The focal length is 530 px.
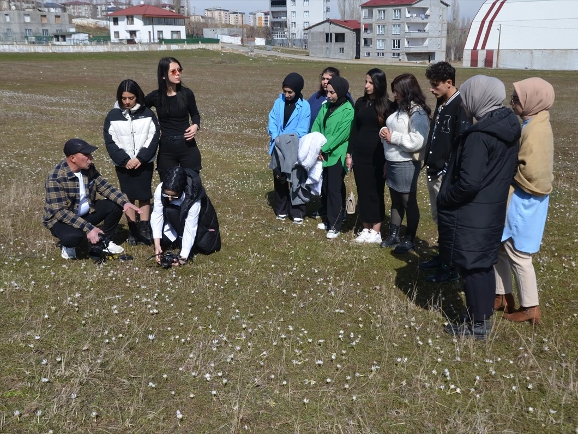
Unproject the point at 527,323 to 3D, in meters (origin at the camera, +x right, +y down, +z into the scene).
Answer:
(2.62, 1.17, 5.82)

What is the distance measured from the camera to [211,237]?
7678 mm

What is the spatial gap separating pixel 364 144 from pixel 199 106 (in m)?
21.0

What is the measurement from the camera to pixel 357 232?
896 centimetres

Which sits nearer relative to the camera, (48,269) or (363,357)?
(363,357)

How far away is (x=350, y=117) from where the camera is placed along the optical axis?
831cm

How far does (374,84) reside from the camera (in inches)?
296

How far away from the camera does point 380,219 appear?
827cm

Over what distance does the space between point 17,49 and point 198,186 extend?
74.2m

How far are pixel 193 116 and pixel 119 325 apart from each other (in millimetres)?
3739

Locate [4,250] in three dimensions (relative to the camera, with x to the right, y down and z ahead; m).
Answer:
(-4.12, 0.49, 7.78)

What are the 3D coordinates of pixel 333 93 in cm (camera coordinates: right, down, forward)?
(68, -189, 819)

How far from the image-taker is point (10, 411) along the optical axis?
4.38 meters

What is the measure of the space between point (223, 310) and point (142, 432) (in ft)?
6.79

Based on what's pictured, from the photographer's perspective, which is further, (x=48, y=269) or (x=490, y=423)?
(x=48, y=269)

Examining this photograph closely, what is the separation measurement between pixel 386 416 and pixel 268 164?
1090cm

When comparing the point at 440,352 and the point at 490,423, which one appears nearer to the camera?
the point at 490,423

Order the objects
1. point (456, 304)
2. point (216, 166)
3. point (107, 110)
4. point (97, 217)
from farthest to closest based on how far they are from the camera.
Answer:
point (107, 110) → point (216, 166) → point (97, 217) → point (456, 304)

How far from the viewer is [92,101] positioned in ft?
89.1

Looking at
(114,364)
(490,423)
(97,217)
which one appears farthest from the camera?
(97,217)

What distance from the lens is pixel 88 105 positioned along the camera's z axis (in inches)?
1009

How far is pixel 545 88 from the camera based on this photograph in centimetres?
522

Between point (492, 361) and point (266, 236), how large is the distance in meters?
4.39
